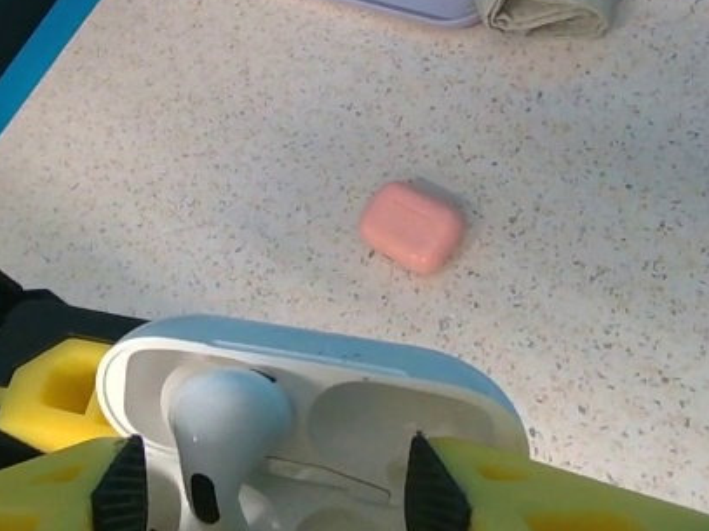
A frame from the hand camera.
**Question:** Compared to 14 centimeters, is the closed pink case at 413,228 wider?
**Answer:** no

**Question:** closest to cam between the closed pink case at 413,228 and the white earbud at 218,462?
**Answer:** the white earbud

